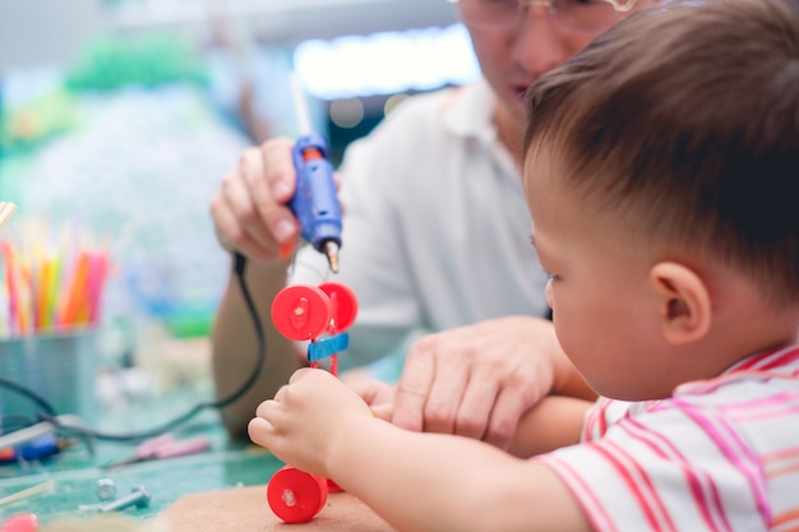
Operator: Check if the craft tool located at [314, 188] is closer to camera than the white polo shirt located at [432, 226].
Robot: Yes
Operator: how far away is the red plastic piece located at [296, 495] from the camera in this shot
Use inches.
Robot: Looks like 30.9 inches.
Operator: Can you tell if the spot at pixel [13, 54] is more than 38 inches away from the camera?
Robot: Yes
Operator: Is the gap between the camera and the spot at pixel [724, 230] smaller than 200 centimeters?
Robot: Yes
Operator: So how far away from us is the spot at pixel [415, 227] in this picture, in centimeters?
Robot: Approximately 139.9 centimeters.
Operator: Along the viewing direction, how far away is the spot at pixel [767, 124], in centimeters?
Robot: It's roughly 69.3 centimeters from the lens.
